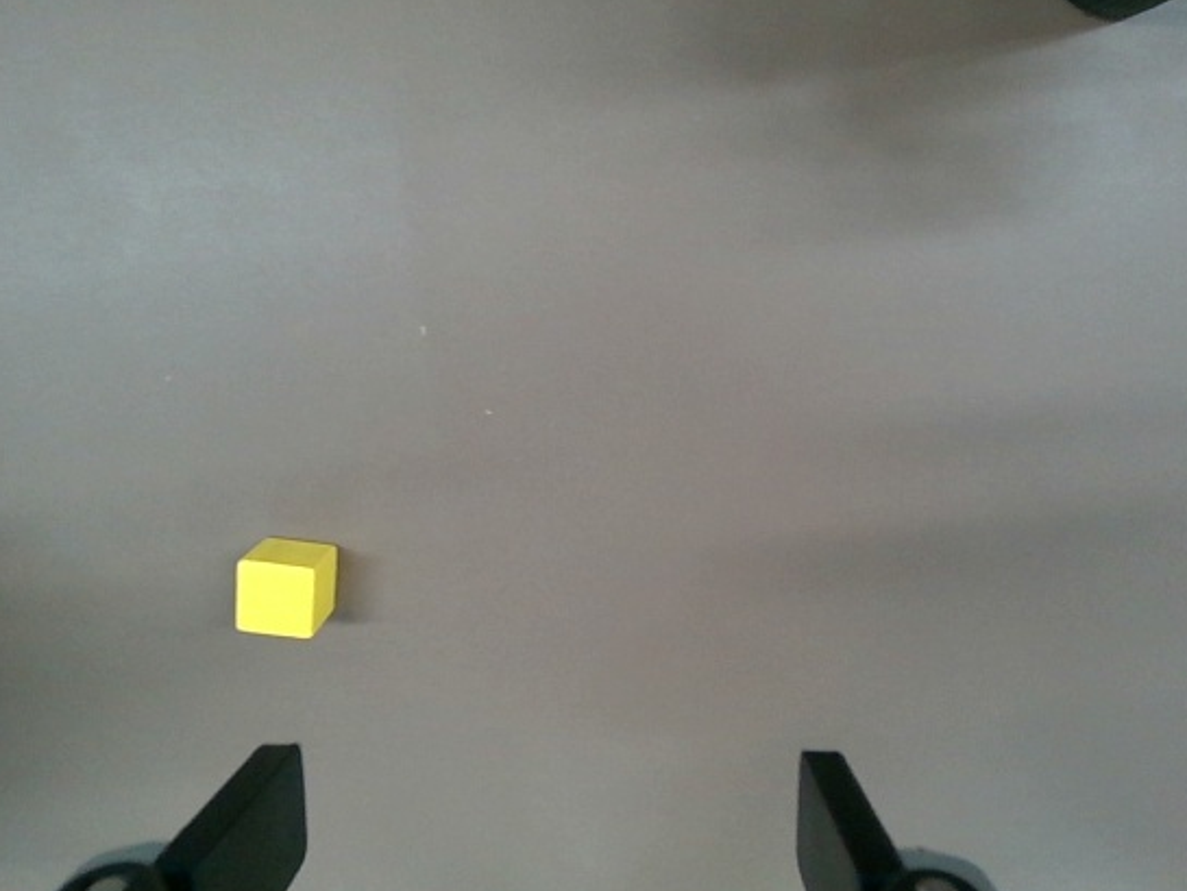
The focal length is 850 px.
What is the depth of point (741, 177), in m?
0.529
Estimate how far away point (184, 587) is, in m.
0.590
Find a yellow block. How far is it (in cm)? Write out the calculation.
Location: (286, 589)
Opposite edges: (236, 583), (336, 592)
Size in pixels = sqrt((336 - 236)^2 + (592 - 583)^2) = 100 px
Actual size ≈ 6.4 cm
Depth = focal length * actual size / size in pixels = 850 * 6.4 / 100 = 54.4 cm
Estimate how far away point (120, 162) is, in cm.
52.3
